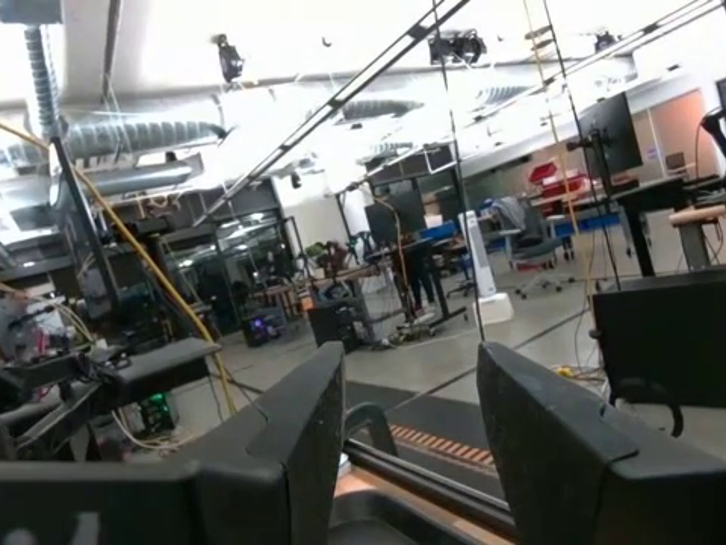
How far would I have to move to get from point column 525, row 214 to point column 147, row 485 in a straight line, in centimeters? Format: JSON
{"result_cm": 520.9}

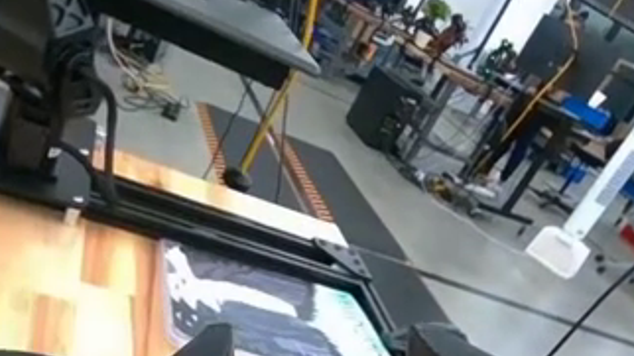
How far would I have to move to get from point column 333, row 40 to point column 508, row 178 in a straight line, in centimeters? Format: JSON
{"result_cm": 177.6}

